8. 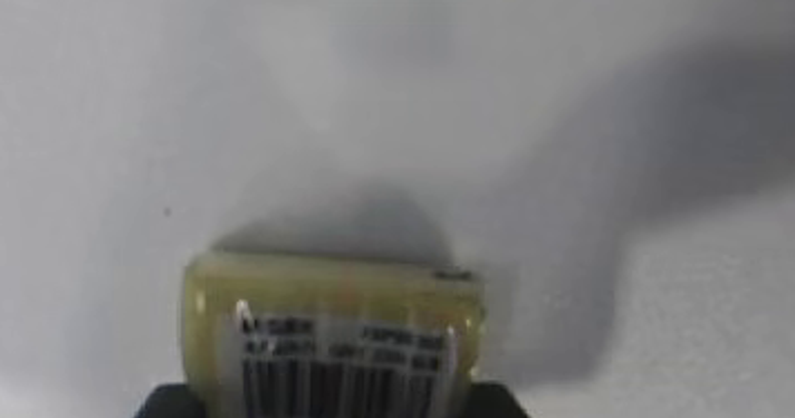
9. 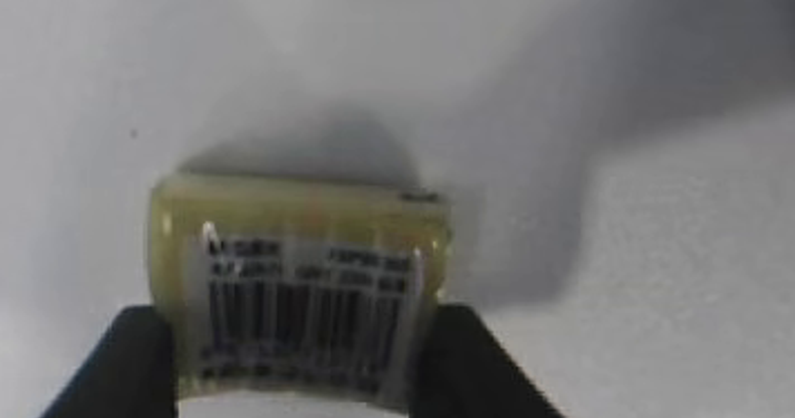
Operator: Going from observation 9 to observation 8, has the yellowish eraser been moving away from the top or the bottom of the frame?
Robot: The top
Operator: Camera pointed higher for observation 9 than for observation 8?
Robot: No
